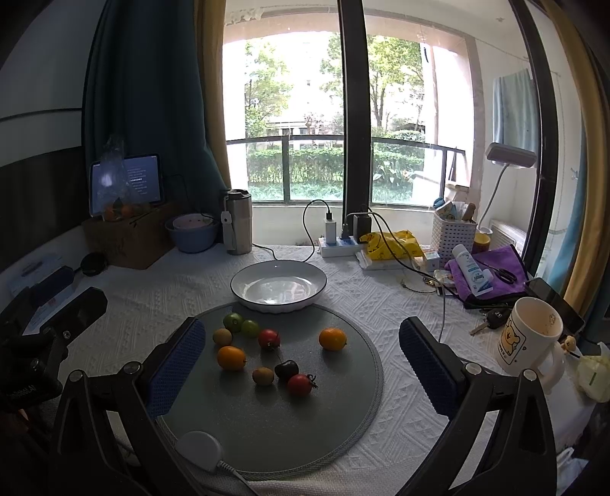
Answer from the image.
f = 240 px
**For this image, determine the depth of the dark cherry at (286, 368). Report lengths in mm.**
Roughly 249 mm.

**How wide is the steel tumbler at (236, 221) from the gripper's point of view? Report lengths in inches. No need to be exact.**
Close to 3 in.

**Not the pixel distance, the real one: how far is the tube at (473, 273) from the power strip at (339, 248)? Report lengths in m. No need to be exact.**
0.33 m or so.

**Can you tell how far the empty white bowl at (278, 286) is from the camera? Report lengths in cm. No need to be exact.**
Looks like 45 cm.

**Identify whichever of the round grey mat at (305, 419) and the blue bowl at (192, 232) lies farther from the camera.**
The more distant is the blue bowl.

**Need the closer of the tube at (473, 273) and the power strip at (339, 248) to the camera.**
Closer: the tube

